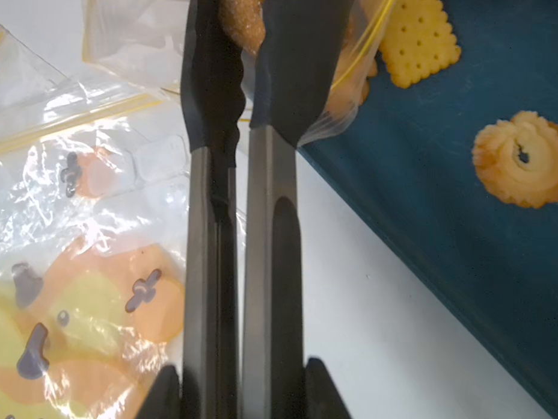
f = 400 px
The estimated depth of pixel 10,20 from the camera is 22.7 cm.
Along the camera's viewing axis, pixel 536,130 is 19.6 cm out.
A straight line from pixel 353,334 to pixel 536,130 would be 12.1 cm long.
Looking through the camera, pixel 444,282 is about 20.2 cm away.
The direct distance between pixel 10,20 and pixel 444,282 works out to 28.4 cm.
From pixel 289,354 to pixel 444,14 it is 17.9 cm.
